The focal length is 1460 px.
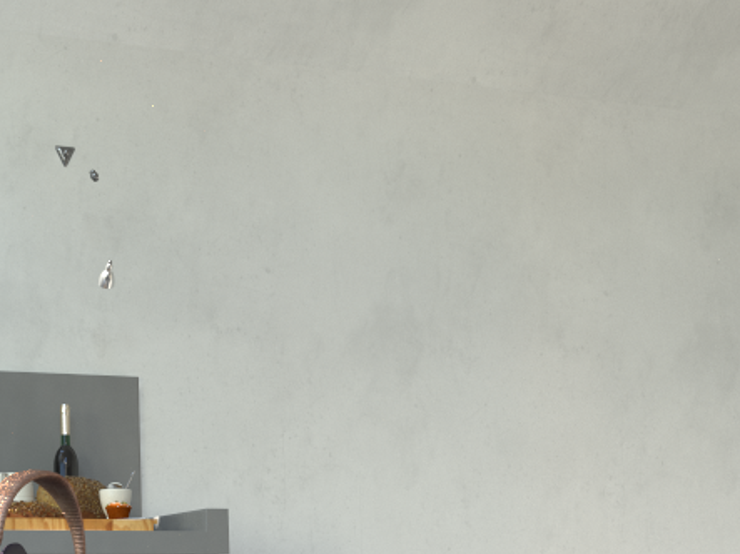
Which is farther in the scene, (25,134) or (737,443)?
(737,443)

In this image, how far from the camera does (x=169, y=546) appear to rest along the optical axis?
3086mm

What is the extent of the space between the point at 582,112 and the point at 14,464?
2047 millimetres

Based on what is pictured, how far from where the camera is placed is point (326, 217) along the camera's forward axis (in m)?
4.10

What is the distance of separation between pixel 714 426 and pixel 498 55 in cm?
127

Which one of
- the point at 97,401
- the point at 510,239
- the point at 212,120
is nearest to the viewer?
the point at 97,401

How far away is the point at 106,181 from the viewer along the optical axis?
3.81 metres

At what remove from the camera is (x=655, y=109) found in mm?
4722

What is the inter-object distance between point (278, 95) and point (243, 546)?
124 cm

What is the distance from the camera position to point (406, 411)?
4.10 meters

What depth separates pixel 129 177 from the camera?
3847 millimetres

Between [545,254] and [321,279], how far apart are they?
2.39 feet

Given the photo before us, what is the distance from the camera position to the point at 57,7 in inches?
149

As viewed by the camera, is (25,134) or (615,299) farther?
(615,299)

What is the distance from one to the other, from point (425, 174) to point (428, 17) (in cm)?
42

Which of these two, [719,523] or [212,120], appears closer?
[212,120]

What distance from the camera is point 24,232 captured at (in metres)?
3.67

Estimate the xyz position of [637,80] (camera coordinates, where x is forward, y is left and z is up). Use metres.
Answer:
(4.64, -0.77, 0.56)

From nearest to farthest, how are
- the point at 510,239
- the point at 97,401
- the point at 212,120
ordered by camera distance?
1. the point at 97,401
2. the point at 212,120
3. the point at 510,239

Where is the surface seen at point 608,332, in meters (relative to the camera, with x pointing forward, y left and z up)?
(4.48, -0.68, -0.17)

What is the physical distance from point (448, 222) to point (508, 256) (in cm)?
21

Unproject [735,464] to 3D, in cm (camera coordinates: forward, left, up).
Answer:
(460, -108, -57)

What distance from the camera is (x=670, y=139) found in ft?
15.5
